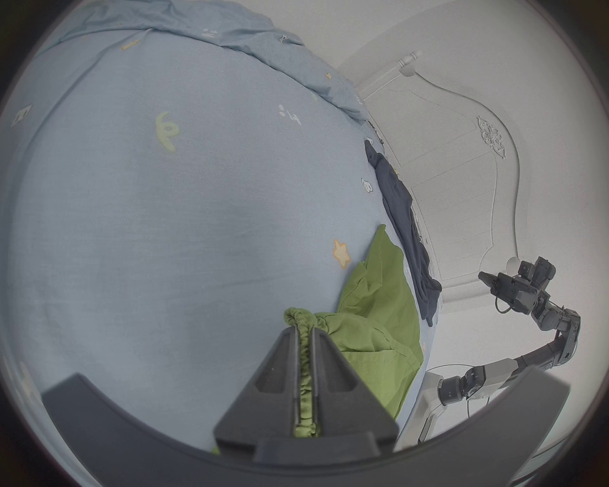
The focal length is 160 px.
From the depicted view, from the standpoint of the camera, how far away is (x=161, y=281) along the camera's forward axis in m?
0.078

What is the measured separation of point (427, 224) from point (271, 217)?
846 mm

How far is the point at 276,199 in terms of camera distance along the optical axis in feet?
0.526

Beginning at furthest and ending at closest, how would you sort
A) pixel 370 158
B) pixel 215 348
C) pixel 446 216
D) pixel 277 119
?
1. pixel 446 216
2. pixel 370 158
3. pixel 277 119
4. pixel 215 348

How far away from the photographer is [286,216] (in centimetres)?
16.3

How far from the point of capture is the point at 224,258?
0.111m

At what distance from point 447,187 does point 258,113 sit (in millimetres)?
855

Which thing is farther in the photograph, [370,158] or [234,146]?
[370,158]

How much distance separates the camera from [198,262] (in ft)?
0.319

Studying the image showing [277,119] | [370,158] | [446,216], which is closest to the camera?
[277,119]

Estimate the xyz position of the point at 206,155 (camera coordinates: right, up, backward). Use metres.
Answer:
(-0.086, 0.077, -0.120)

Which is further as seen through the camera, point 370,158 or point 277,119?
point 370,158

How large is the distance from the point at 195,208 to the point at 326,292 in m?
0.143

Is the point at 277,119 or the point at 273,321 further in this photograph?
the point at 277,119

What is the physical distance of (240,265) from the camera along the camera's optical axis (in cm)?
11.7

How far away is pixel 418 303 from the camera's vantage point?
1.306 feet

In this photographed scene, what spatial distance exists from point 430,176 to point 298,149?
2.596 ft

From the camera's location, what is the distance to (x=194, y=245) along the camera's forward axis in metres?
0.099

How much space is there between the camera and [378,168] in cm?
45.7

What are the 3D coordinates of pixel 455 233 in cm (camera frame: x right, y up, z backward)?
(70.6, 4.9, -60.2)

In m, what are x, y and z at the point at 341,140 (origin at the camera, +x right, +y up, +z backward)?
(0.092, 0.254, -0.359)

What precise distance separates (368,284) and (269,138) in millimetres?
219
